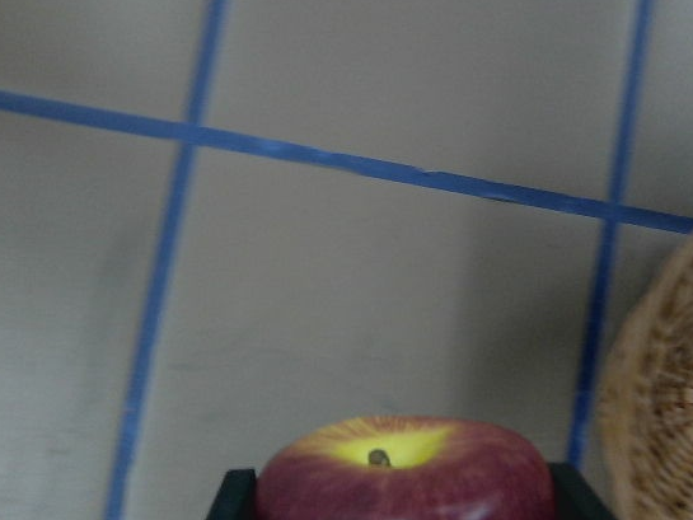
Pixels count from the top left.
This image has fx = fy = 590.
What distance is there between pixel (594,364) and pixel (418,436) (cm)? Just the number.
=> 20.0
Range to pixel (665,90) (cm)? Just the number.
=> 34.0
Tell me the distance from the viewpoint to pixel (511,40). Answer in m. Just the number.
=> 0.331
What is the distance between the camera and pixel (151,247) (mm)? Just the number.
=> 305
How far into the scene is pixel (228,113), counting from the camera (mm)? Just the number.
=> 313
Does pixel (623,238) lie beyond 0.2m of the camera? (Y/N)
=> Y
